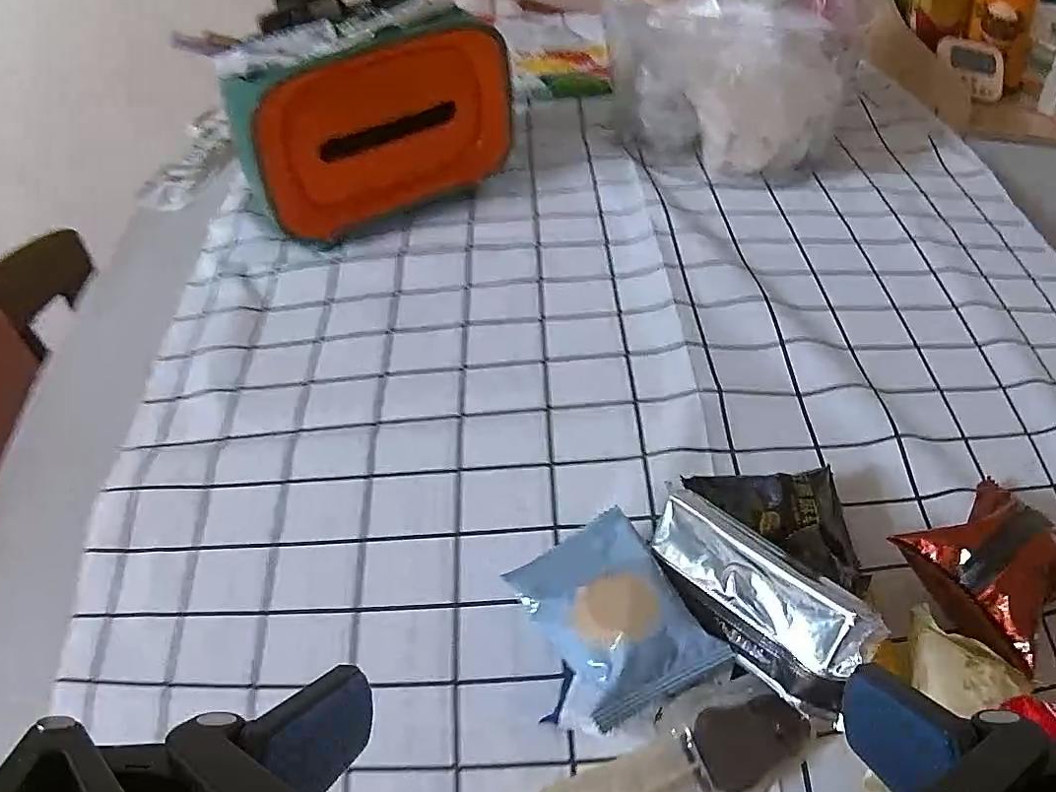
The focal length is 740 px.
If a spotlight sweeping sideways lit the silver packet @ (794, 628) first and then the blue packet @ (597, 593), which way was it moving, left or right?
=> left
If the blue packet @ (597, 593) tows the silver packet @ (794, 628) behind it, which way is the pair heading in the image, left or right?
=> left
